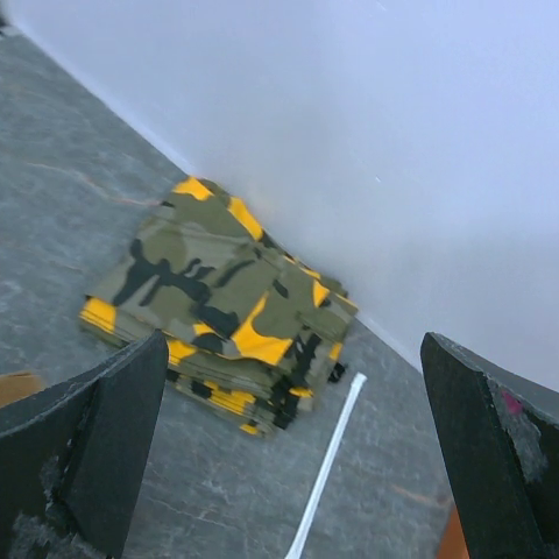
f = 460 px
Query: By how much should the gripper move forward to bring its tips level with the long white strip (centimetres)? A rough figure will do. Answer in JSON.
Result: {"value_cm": 3}
